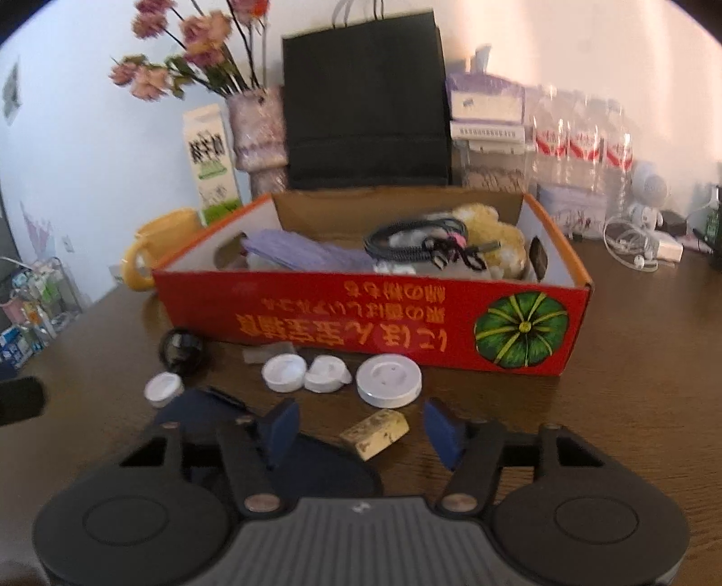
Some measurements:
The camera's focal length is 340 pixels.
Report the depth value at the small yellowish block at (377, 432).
The small yellowish block at (377, 432) sits about 164 mm away.
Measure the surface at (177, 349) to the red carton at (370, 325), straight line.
Somewhere around 177 mm.
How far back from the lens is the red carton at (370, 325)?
Its depth is about 215 mm.
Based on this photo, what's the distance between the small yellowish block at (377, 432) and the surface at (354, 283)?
Estimated: 86 mm.
